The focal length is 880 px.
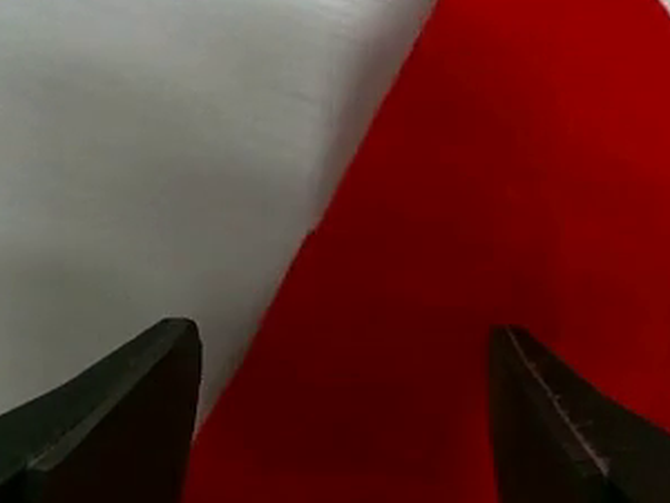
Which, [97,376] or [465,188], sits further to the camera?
[465,188]

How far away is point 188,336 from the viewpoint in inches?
5.65

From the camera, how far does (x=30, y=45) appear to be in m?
0.144

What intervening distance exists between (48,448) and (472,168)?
87mm

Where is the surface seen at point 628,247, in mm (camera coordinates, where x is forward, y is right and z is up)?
(156, 53, 1)

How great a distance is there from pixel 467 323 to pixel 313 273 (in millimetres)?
29

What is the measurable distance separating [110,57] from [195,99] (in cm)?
1.5

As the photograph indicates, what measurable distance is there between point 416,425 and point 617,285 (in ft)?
0.147

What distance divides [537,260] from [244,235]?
0.171 feet

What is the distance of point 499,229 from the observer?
0.154 metres

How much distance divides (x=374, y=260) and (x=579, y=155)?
40 millimetres

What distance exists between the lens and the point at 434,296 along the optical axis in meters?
0.156

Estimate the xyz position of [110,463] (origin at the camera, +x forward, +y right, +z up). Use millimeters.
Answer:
(103, -26, -25)

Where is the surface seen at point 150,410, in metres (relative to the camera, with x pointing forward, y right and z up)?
(0.121, -0.025, -0.022)

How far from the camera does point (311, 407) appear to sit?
0.161 m

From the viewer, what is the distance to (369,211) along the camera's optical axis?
15.3cm

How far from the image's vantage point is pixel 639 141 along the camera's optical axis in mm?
152

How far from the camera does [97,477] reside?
0.099m

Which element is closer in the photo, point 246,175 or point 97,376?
point 97,376

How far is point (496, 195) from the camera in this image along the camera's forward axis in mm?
152
